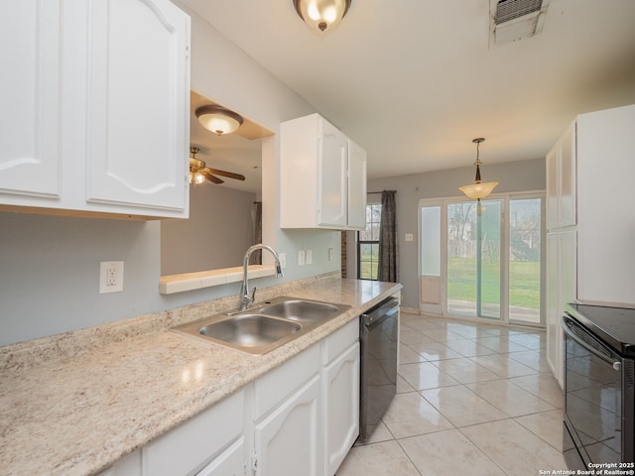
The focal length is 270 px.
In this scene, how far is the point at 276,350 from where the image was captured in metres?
1.03

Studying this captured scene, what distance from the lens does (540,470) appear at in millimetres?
1578

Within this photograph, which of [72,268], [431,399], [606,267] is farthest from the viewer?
[431,399]

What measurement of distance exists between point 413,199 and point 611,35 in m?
3.32

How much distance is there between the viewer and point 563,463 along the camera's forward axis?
1.62 meters

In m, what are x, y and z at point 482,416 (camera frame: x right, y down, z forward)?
(1.27, 1.37, 2.07)

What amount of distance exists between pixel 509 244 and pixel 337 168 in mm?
3534

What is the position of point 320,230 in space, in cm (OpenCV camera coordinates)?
(3, -7, 259)

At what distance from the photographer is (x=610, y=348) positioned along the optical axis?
117 cm

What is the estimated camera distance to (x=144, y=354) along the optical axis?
3.27ft

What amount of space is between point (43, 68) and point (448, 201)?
4851mm

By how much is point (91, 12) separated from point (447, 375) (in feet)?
11.1

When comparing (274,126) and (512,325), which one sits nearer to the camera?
(274,126)

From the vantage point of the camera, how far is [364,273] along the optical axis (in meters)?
5.46

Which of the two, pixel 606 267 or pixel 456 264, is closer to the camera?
pixel 606 267

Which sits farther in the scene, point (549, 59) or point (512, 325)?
point (512, 325)

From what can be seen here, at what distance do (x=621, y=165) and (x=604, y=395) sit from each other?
140 centimetres

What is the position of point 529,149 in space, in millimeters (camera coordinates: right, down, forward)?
(2807, -1177, 3566)

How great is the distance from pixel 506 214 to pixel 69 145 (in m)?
5.00

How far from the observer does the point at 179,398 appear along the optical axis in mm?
725

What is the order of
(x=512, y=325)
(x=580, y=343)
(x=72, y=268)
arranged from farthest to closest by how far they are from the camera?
(x=512, y=325) > (x=580, y=343) > (x=72, y=268)

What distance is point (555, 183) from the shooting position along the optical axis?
238 cm

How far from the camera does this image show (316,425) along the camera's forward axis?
126 centimetres
